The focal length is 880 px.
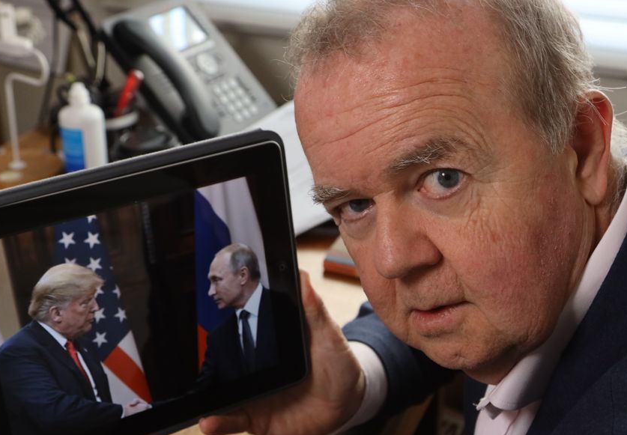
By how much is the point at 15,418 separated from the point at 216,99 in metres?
0.99

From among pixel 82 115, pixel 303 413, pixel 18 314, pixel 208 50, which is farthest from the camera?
pixel 208 50

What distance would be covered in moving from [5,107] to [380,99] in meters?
1.84

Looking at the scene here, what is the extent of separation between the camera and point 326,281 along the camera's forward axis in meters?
1.33

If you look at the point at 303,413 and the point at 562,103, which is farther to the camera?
the point at 303,413

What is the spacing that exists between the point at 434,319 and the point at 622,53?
1.07 metres

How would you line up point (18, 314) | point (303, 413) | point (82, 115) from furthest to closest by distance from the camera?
point (82, 115)
point (303, 413)
point (18, 314)

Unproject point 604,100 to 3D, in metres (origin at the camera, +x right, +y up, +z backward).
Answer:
(0.27, 0.11, -0.82)

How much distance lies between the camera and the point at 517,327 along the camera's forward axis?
79 cm

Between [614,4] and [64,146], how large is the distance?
104cm

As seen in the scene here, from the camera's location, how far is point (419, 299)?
2.64 ft

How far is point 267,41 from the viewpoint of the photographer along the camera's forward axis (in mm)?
1945

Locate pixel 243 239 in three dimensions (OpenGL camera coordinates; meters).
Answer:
(-0.07, -0.02, -0.86)

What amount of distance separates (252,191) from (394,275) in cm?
16

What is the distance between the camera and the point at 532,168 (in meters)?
0.77

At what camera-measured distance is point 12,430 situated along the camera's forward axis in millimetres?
783

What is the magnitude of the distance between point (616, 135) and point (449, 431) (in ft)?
3.34

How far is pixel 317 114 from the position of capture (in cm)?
81

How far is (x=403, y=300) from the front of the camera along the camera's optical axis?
2.70ft

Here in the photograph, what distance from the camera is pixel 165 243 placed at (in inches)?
32.4

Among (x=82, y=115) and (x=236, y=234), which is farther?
(x=82, y=115)

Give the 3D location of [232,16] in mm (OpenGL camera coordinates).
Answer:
(-177, 439, -1942)

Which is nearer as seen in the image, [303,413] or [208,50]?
[303,413]
